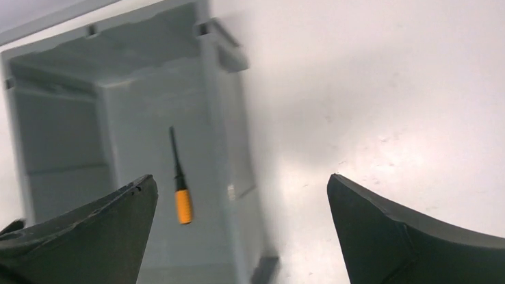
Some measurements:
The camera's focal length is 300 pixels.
The gap from the gripper tips to the screwdriver is around 35.7cm.
Only counting the approach direction, the bin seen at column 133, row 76 is forward of the fingertip plane by 33.3cm.
The arm's lateral step to align the jaws with the bin is 19.3cm left.
